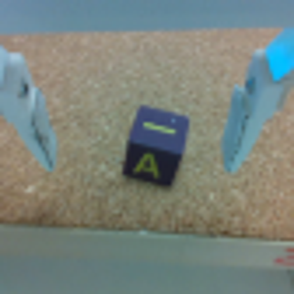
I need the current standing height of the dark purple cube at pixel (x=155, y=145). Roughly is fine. 0.04 m
